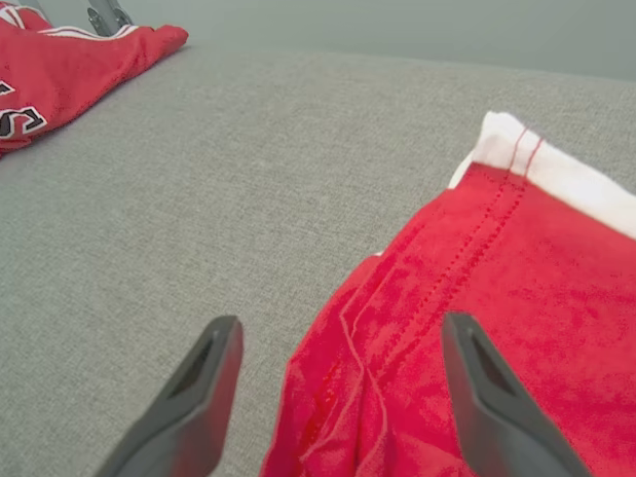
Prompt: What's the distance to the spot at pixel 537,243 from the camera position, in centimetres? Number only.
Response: 14

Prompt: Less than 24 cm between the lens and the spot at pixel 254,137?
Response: No.

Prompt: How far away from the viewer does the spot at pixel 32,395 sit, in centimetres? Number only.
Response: 23

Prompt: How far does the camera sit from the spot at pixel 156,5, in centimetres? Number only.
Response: 88

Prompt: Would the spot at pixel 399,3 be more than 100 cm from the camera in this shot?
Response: No.

